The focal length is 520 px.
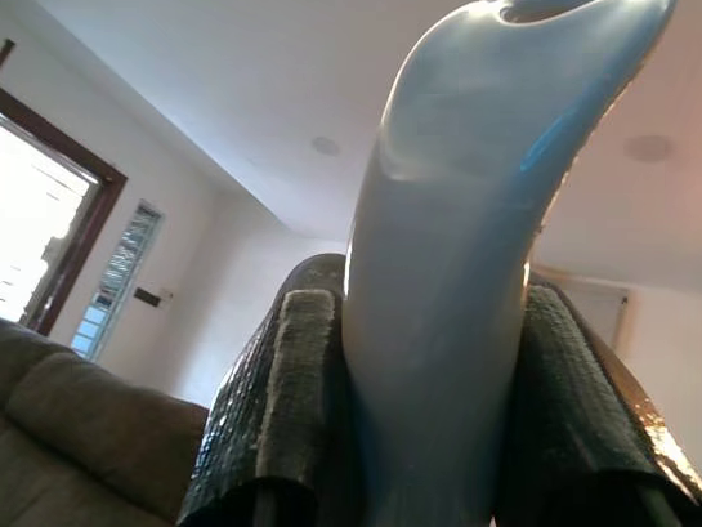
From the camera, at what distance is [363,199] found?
6.3 centimetres

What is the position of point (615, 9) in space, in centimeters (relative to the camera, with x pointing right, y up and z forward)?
(3.1, 3.0, 6.3)

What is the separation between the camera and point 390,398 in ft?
0.20

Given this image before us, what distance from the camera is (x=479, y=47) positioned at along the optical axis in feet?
0.21

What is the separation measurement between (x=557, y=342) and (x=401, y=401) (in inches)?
0.75

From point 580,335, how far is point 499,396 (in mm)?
12

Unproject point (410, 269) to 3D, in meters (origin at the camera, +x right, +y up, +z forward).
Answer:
(0.007, -0.001, 0.058)

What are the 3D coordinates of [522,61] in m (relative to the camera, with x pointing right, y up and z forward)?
(0.020, 0.024, 0.063)

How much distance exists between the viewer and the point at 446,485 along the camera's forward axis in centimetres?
6.2

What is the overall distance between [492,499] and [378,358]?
2.4cm

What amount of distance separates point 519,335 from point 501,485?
17 mm

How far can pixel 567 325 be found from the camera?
6.2 centimetres

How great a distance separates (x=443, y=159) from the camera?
6.1 centimetres

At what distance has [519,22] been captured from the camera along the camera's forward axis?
0.232ft

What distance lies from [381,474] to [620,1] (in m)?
0.06

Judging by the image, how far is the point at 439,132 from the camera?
2.47 inches

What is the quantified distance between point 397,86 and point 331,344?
0.114 feet

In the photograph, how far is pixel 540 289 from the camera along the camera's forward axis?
0.07m
